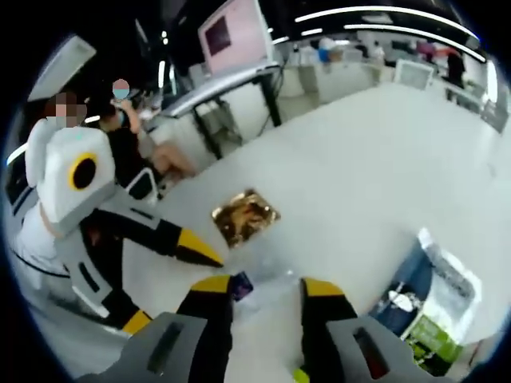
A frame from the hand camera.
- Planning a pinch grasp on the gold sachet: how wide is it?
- 6.1 cm
